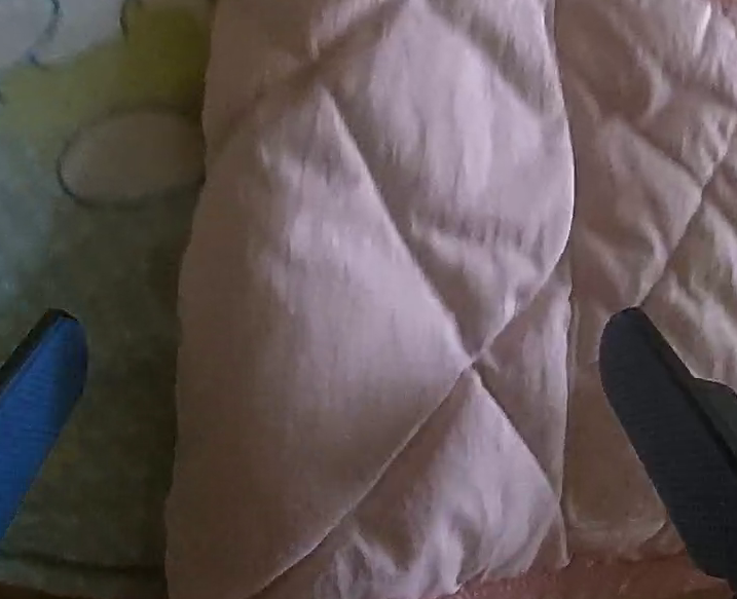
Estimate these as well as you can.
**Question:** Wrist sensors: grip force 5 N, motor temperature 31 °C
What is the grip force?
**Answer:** The grip force is 5 N.

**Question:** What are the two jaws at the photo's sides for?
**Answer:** Gripping and picking things up

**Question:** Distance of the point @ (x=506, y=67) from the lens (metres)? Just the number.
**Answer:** 0.13

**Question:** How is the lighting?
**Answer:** Rather dim

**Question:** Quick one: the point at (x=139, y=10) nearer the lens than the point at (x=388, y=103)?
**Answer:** nope

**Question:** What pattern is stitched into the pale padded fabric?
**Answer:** It has crossing diagonal lines that form diamond shapes.

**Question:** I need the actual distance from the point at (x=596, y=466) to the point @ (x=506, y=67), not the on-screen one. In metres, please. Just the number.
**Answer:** 0.09

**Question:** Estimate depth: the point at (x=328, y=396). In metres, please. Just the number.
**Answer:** 0.10

